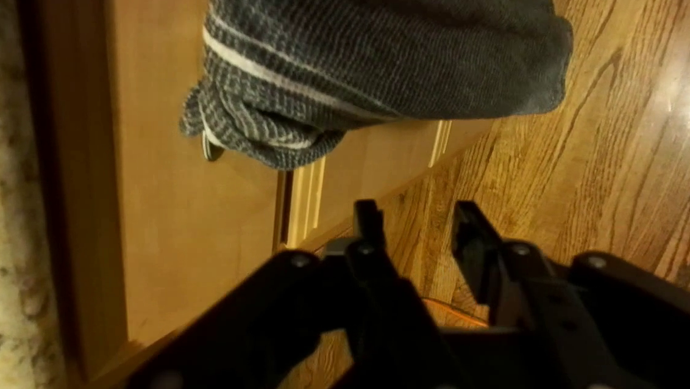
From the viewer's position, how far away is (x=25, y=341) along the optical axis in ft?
0.48

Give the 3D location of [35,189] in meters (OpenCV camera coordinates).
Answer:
(-0.095, -0.001, 0.135)

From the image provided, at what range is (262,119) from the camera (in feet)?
0.66

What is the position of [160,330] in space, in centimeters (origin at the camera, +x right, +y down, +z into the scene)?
(-9.5, 7.0, 22.9)

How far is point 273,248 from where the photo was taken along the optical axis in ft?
0.99

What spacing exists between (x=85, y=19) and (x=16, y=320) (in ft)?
0.33

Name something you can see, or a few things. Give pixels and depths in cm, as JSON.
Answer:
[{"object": "dark grey striped towel", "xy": [383, 54], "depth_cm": 23.4}, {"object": "top drawer", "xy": [187, 250], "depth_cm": 22.8}]

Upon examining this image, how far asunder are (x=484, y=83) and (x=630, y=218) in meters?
0.69

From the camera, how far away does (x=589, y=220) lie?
875mm

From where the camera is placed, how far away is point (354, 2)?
0.683 feet

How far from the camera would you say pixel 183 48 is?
18.8cm

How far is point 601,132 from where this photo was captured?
82.5cm

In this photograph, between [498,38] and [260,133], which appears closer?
[260,133]

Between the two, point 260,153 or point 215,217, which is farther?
point 215,217

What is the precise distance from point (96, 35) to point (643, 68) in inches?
34.28

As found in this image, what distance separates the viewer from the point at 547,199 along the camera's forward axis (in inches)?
35.45

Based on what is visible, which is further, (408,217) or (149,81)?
(408,217)

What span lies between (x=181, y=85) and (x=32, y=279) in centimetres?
9.6
